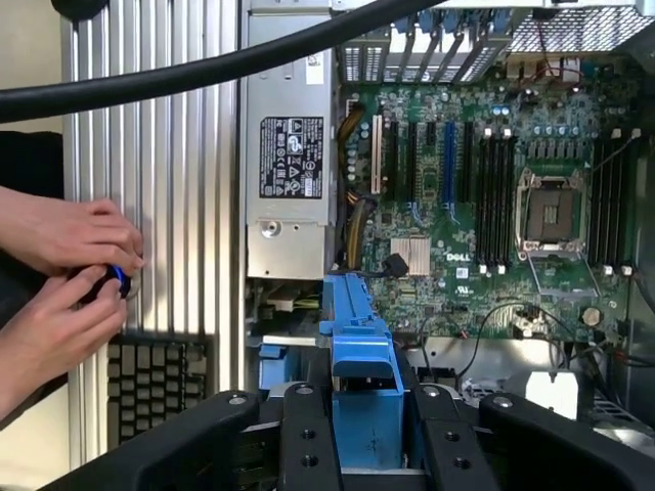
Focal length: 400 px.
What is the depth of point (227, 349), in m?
0.507
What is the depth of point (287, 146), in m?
0.318
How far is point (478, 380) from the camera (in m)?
0.479
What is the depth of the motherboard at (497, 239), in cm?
45.5
